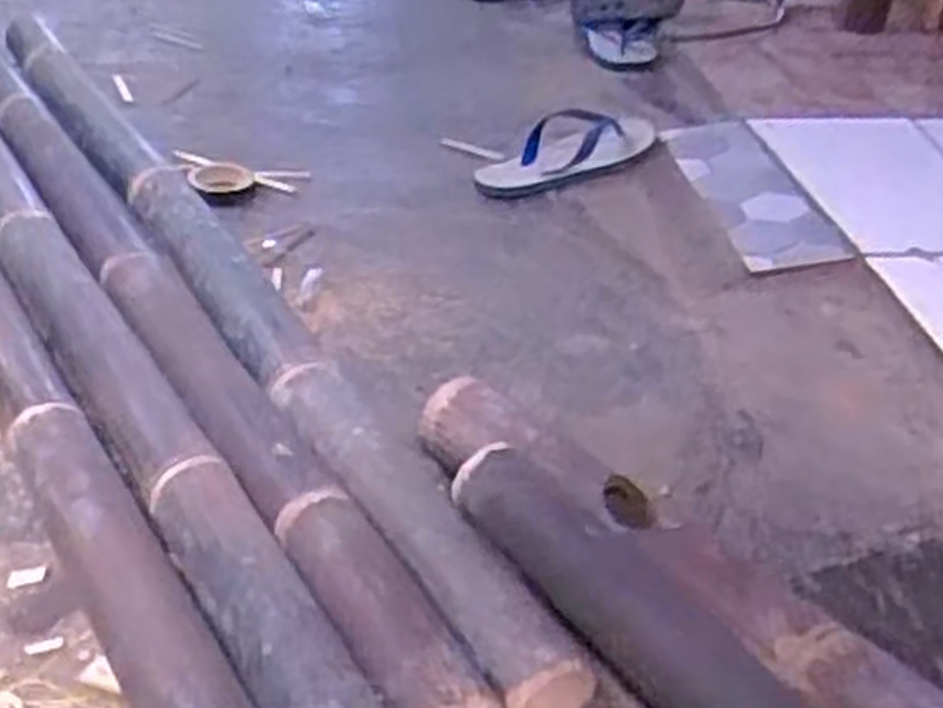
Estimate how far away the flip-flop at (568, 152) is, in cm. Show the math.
Endpoints: (473, 177), (650, 123)
Physical size: about 24.9 cm
Size in the image = sqrt((650 - 473)^2 + (177 - 123)^2) = 185 px
Focal length: about 1130 px
Distance from the camera = focal length * physical size / size in the image = 1130 * 24.9 / 185 = 152.1 cm
